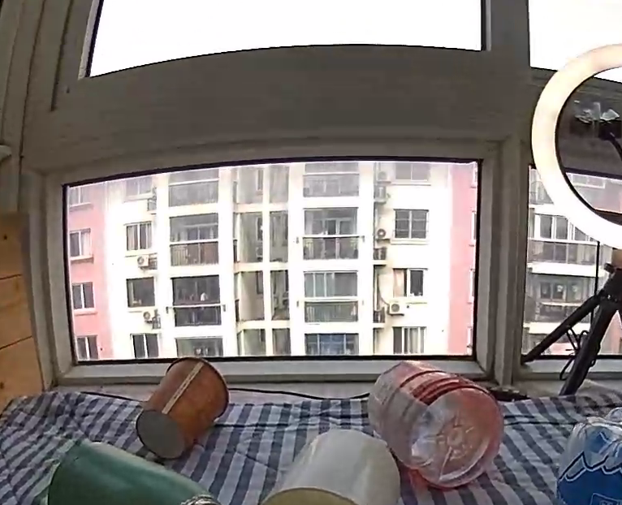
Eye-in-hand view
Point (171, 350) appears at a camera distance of 772 mm.
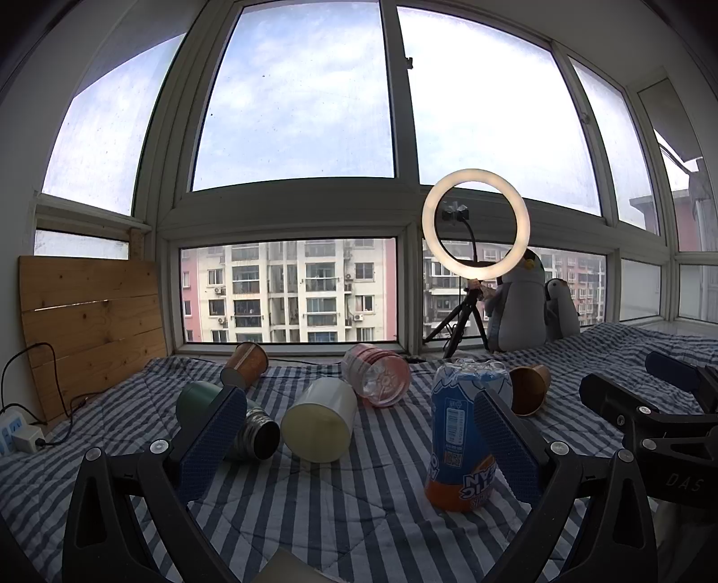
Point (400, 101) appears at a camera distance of 662 mm.
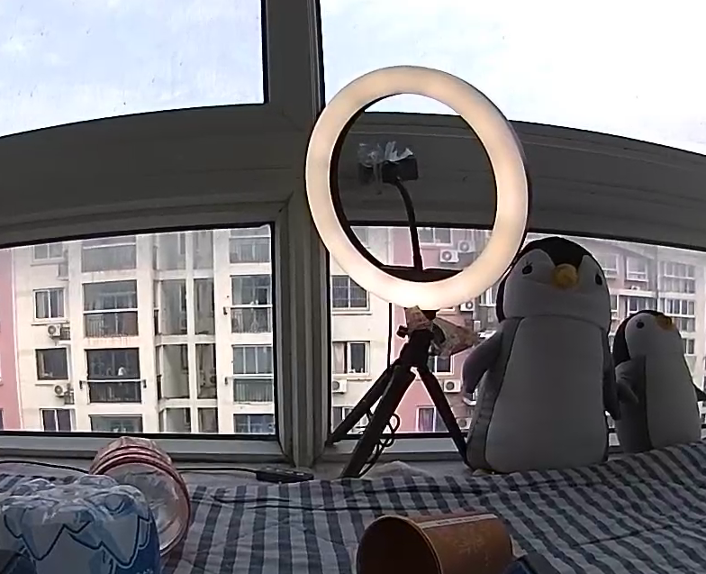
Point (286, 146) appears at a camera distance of 704 mm.
